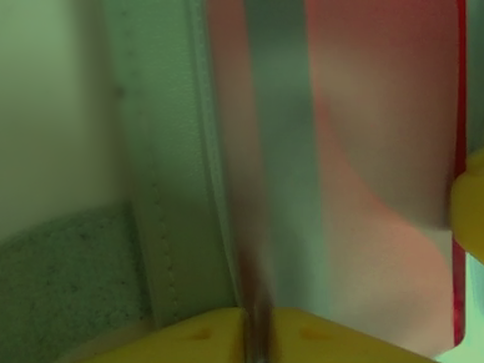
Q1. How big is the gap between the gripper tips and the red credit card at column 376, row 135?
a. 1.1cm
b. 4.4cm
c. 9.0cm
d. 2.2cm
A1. b

